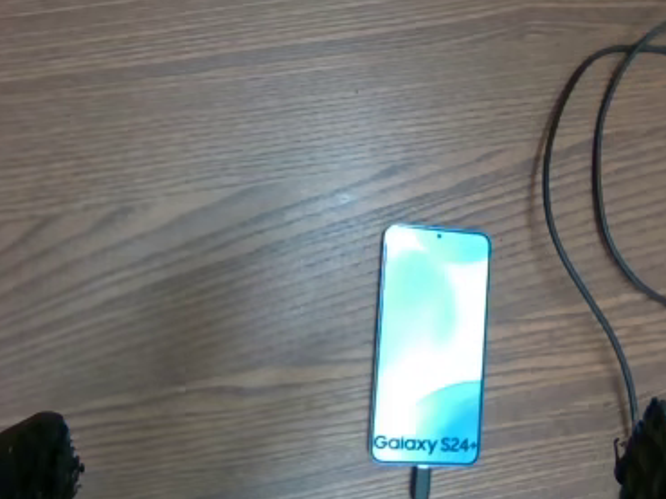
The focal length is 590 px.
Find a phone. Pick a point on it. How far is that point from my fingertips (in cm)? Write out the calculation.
Where the fingertips would meet: pixel (353, 447), depth ≈ 9.5 cm
Phone: pixel (436, 258), depth ≈ 39.9 cm
Ahead = object depth - fingertip depth = 39.9 - 9.5 = 30.4 cm
Right of the fingertips ≈ 5.3 cm
Down from the fingertips ≈ -2.2 cm
Distance = √(ahead² + right² + down²) = √(30.4² + 5.3² + (-2.2)²) = 30.9 cm
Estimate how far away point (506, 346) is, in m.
0.411
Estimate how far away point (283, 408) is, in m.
0.384
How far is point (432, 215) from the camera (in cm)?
40.9
